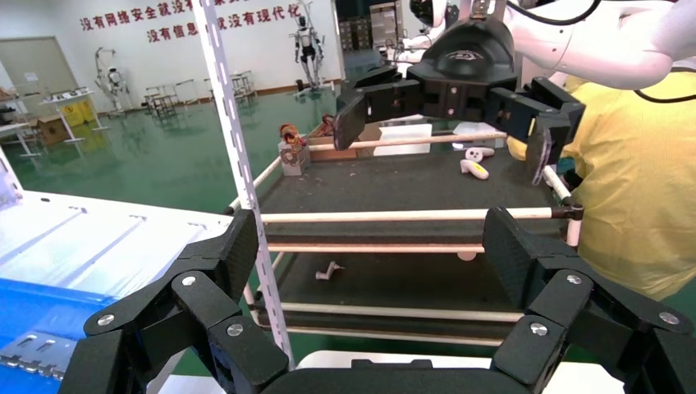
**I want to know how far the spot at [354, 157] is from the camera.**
The depth is 1.674 meters.

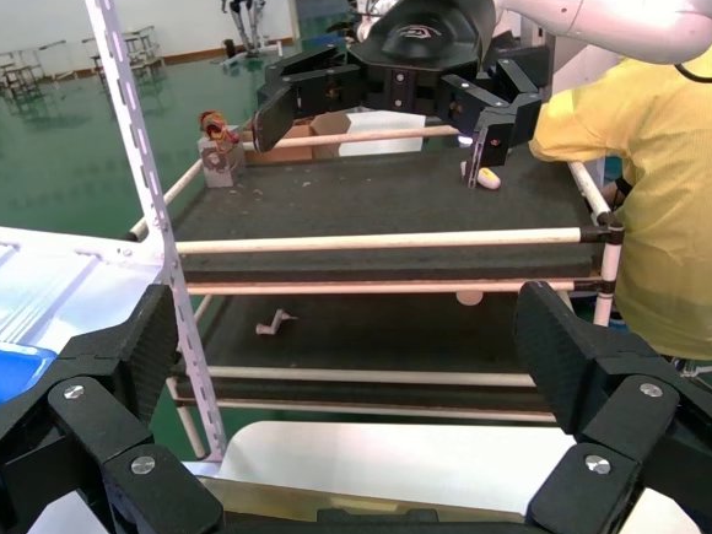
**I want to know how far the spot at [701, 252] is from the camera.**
The depth is 1.207 meters.

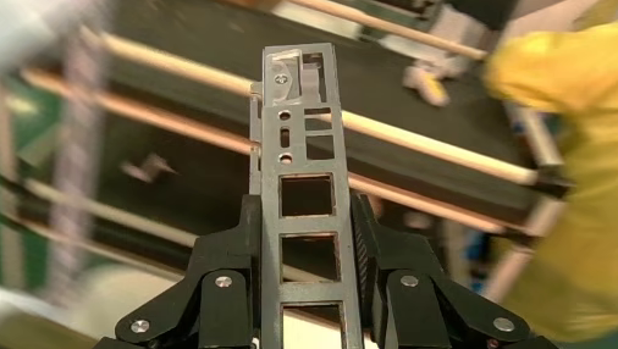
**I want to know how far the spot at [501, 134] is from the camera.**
The depth is 1.228 meters.

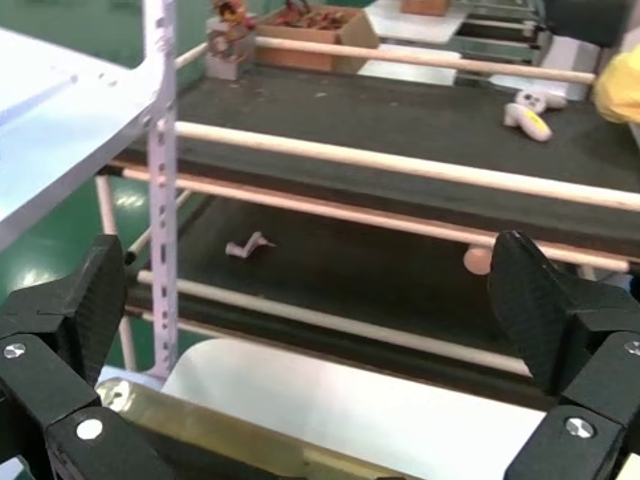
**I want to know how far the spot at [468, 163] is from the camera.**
The depth is 1.148 meters.

